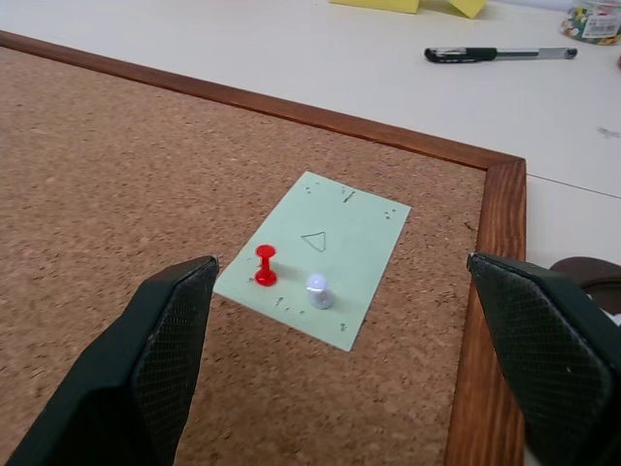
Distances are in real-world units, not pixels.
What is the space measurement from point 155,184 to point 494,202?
0.486 ft

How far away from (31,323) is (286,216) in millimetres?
94

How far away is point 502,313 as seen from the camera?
85 millimetres

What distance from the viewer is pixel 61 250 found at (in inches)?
5.38

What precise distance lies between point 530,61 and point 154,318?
391mm

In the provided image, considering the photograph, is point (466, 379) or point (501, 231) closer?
point (466, 379)

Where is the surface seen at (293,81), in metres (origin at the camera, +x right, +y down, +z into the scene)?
(-0.009, -0.109, 0.271)

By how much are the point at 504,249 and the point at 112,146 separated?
18.3cm

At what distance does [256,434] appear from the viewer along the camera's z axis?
97 mm

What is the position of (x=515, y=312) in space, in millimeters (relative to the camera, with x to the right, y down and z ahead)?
(44, 16, 79)

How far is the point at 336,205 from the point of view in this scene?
163mm

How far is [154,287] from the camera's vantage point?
77 mm

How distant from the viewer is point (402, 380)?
0.109 meters

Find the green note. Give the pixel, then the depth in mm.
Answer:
(312, 259), 140 mm

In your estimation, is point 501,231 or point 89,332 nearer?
point 89,332

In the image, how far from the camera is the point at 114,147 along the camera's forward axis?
185mm

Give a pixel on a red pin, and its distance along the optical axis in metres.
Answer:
(265, 265), 0.128 metres

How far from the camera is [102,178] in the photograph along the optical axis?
167 mm

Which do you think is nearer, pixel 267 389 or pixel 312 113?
pixel 267 389

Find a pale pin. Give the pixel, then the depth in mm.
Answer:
(318, 290), 125 mm
